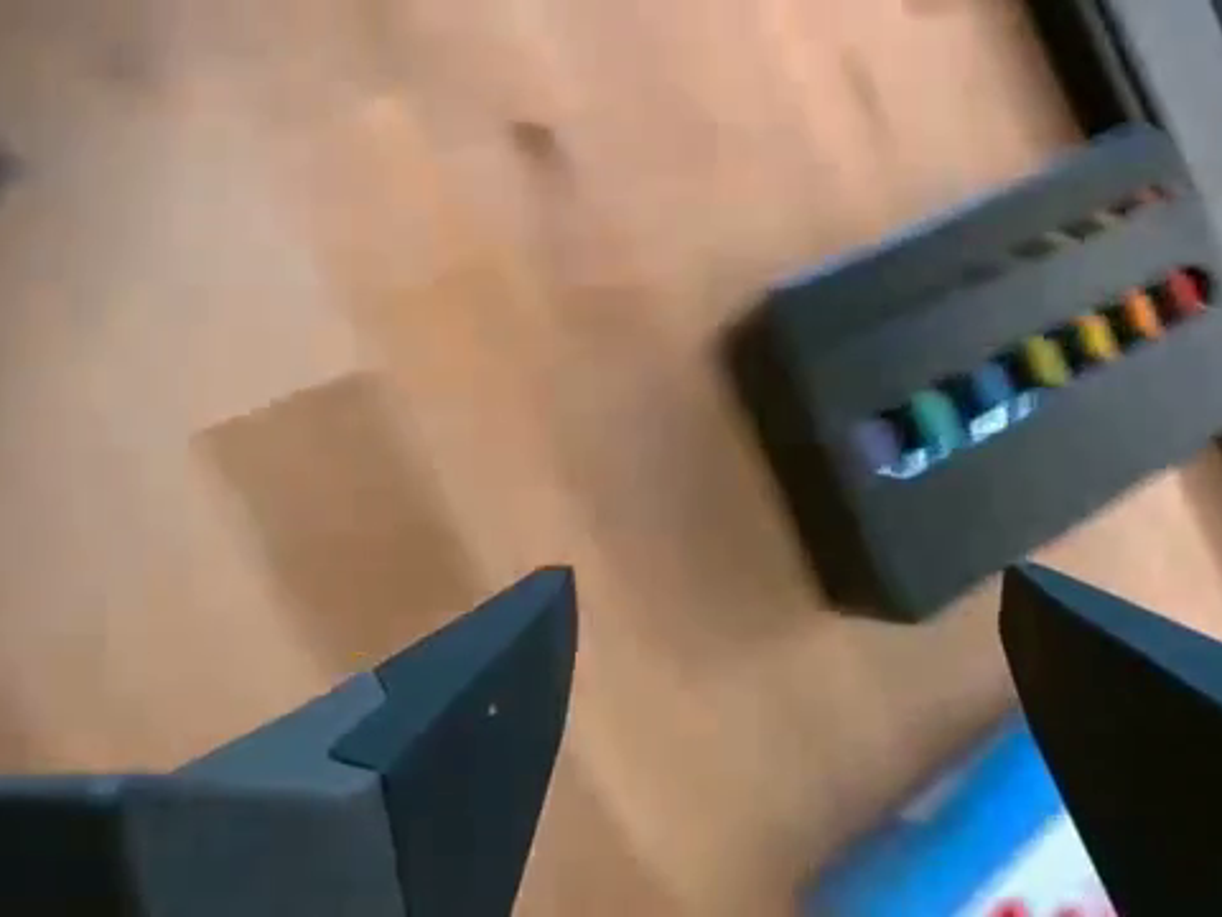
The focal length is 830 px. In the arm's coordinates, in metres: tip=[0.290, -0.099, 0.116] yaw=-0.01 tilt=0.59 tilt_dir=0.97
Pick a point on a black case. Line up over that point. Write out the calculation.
Black case: at (999, 406)
Spot straight below the gripper: (591, 581)
Offset right in the image: about 0.113 m
Offset up in the image: about 0.052 m
Image right, in the arm's axes = (cos(yaw), sin(yaw)) = (cos(-0.01), sin(-0.01)) = (1.000, -0.010)
Image up, in the arm's axes = (-sin(yaw), cos(yaw)) = (0.010, 1.000)
Move = offset right * image right + offset up * image up = 0.113 * (1.000, -0.010) + 0.052 * (0.010, 1.000) = (0.114, 0.051) m
Target = tip + move = (0.290, -0.099) + (0.114, 0.051) = (0.404, -0.048) m
Distance to move = sqrt(0.114^2 + 0.051^2) = 0.125 m
Lined up to begin with (within 0.02 m)? 0.125 >= 0.02, so no
